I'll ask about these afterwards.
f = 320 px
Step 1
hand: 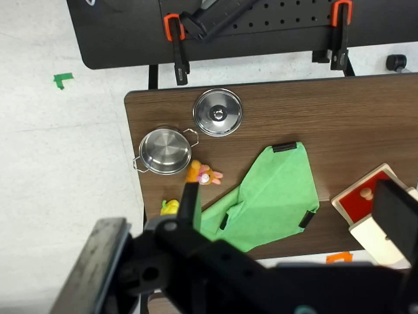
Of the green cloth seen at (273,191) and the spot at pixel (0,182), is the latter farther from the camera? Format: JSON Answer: {"value": true}
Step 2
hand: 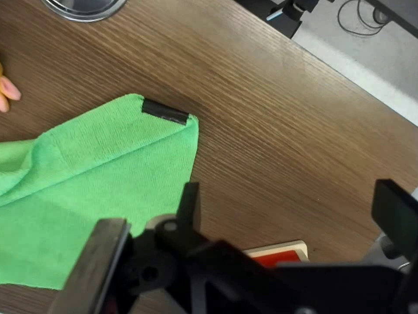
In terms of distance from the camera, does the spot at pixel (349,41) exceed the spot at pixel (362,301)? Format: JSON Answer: {"value": true}
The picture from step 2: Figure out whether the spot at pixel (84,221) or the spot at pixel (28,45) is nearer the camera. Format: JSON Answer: {"value": "spot at pixel (28,45)"}
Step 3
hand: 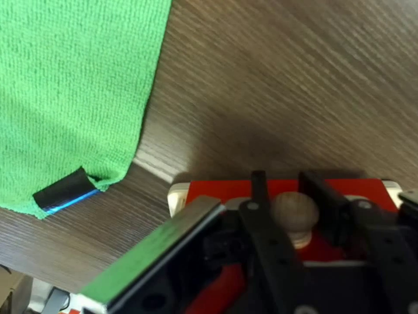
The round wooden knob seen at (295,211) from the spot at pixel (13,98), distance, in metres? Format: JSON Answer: {"value_m": 0.173}
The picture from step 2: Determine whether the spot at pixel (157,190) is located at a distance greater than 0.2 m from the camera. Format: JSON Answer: {"value": true}
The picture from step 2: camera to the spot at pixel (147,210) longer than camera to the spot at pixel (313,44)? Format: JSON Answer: {"value": false}
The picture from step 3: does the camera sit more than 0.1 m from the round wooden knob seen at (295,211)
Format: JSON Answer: {"value": true}
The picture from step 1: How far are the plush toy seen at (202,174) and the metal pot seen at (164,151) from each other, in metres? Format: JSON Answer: {"value_m": 0.093}
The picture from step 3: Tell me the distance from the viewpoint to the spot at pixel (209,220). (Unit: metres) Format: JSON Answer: {"value_m": 0.120}
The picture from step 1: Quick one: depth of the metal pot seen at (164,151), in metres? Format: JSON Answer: {"value_m": 0.688}
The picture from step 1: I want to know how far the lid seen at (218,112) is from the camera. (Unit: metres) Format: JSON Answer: {"value_m": 0.655}
